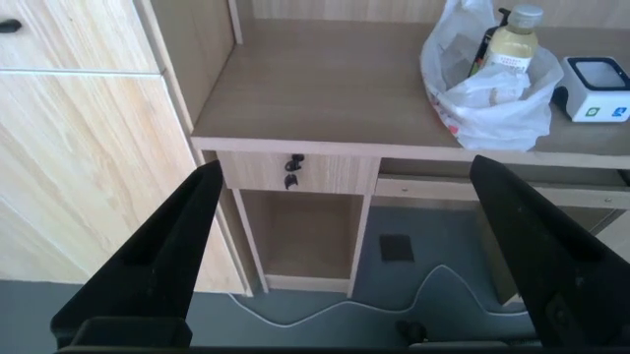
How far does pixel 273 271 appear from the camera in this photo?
3.034 ft

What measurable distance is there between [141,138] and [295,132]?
9.64 inches

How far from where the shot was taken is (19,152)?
539 mm

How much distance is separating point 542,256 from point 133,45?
0.47 metres

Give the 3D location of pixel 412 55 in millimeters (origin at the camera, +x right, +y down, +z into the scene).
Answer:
(208, -269, 669)

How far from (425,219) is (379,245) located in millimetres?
206

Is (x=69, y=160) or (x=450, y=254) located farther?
(x=450, y=254)

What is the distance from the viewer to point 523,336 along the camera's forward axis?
924 mm

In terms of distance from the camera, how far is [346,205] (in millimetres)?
1062

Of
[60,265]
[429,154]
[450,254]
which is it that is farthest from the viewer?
[450,254]

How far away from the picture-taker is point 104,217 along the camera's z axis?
0.67 meters

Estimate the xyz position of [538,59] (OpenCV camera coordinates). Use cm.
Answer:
(37.9, -21.0, 53.5)

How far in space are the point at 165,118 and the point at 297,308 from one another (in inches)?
27.45

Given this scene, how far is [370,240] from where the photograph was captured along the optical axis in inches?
43.50

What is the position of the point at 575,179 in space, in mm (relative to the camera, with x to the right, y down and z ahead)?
(468, -9, 570)

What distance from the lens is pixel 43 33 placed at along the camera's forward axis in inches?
15.43

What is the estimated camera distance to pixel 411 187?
58.2 centimetres

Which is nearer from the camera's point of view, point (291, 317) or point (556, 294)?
point (556, 294)

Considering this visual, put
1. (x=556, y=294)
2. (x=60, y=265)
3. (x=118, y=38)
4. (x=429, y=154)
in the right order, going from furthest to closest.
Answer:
(x=60, y=265) > (x=429, y=154) > (x=118, y=38) > (x=556, y=294)

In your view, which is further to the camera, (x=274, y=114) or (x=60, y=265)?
(x=60, y=265)

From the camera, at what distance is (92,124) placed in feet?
1.61

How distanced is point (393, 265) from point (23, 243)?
3.275 feet

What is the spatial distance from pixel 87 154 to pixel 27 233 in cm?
36.6
